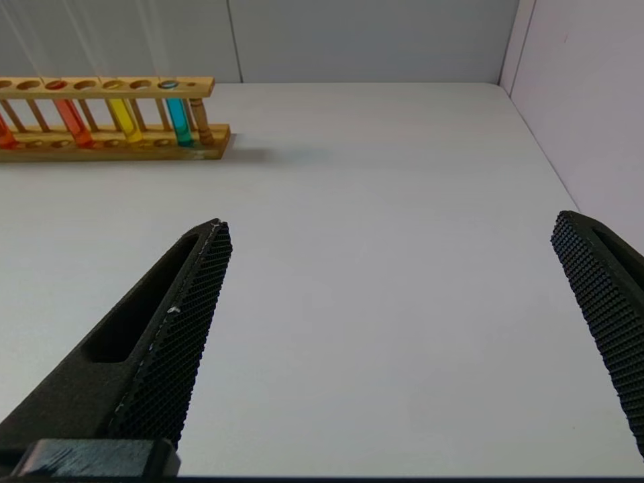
Locate the blue tube with one point.
Answer: 178,121
